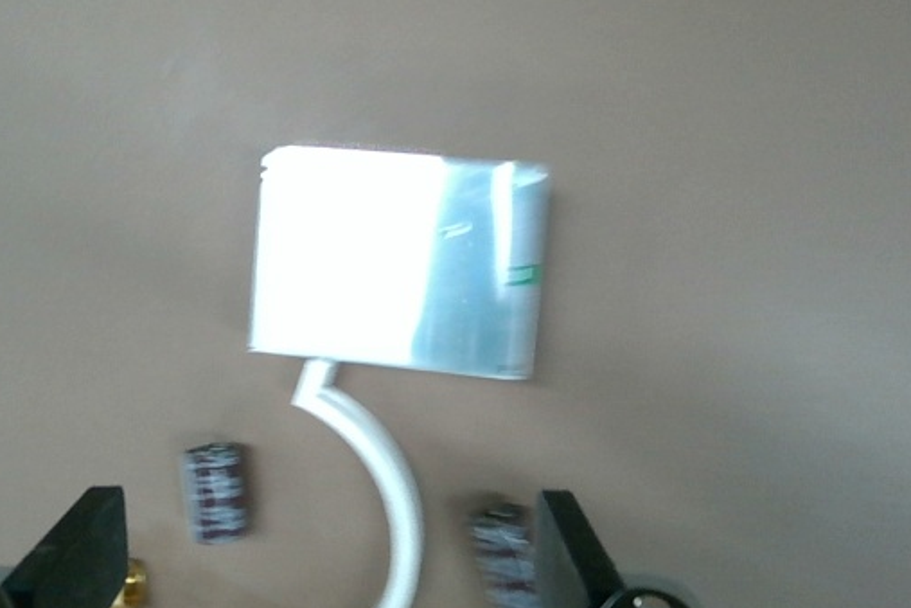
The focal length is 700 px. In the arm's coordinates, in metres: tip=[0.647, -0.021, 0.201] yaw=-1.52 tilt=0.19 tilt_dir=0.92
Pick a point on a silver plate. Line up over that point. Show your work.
Silver plate: at (398, 259)
Spot straight below the gripper: (414, 394)
Offset right in the picture ~ -0.002 m
Offset up in the picture ~ 0.069 m
Picture right, in the arm's axes = (cos(yaw), sin(yaw)) = (cos(-1.52), sin(-1.52)) = (0.051, -0.999)
Picture up, in the arm's axes = (-sin(yaw), cos(yaw)) = (0.999, 0.051)
Move = offset right * picture right + offset up * picture up = -0.002 * (0.051, -0.999) + 0.069 * (0.999, 0.051) = (0.069, 0.006) m
Goal = tip + move = (0.647, -0.021) + (0.069, 0.006) = (0.716, -0.015) m
Length of the move = sqrt(0.069**2 + 0.006**2) = 0.069 m
Lined up before the move (within 0.02 m)? 0.069 >= 0.02, so no
